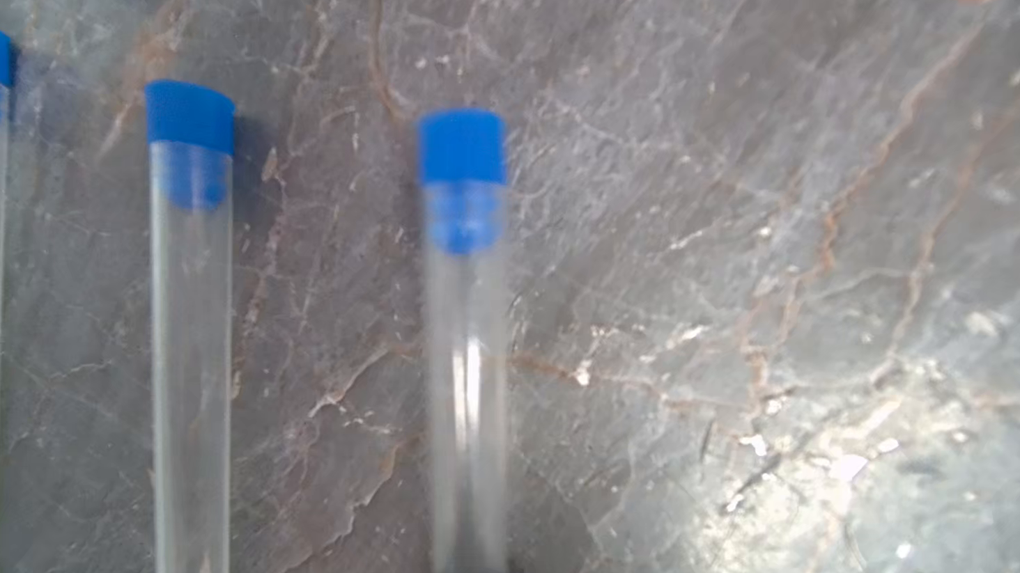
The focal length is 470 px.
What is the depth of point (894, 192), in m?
0.08
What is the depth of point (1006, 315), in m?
0.08
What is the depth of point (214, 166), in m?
0.10
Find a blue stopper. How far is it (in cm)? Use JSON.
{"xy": [458, 133], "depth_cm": 8.9}
